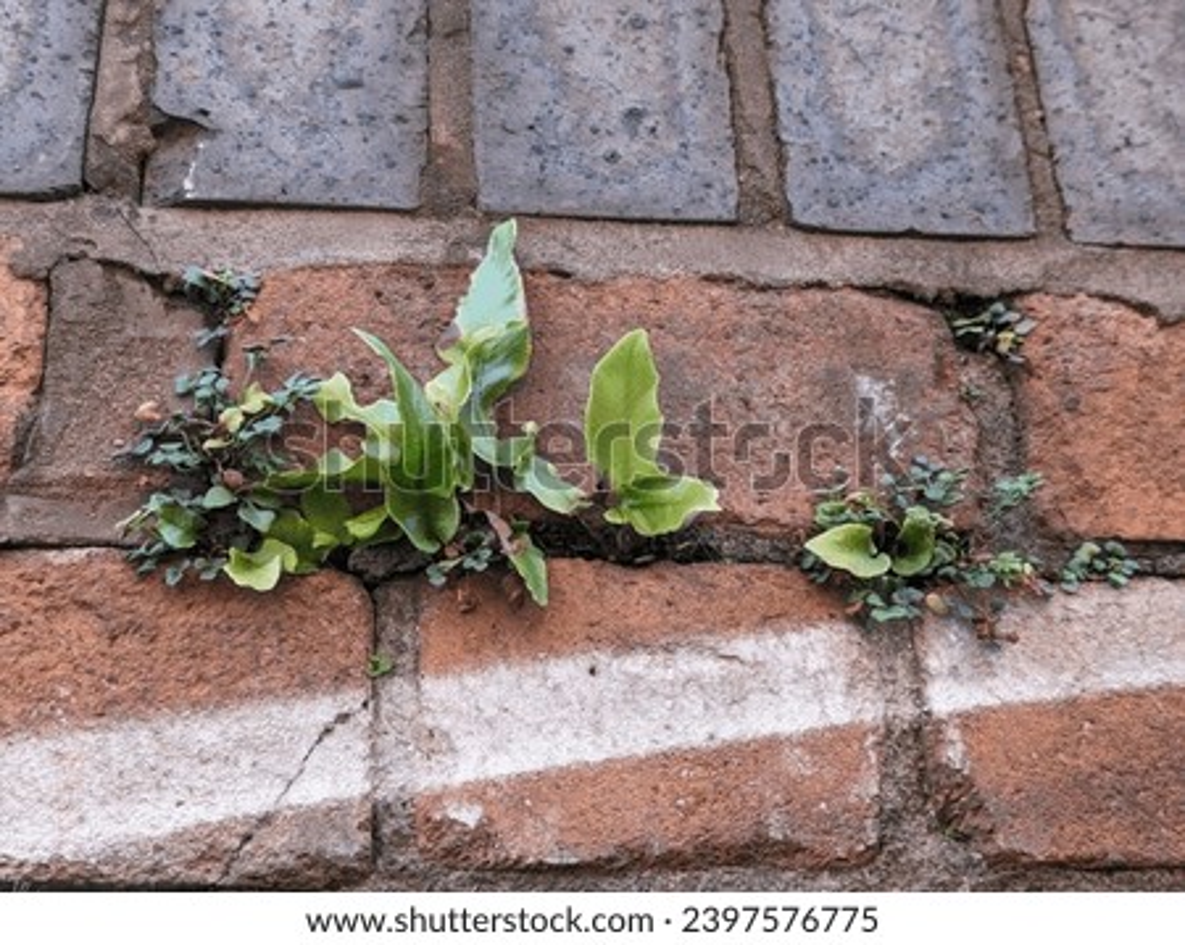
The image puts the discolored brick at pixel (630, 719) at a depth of 76.7 cm.
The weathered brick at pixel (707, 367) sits 81.7 cm from the camera.
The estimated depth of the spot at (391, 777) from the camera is 75.3 cm.
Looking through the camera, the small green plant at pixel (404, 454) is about 76.2 cm away.
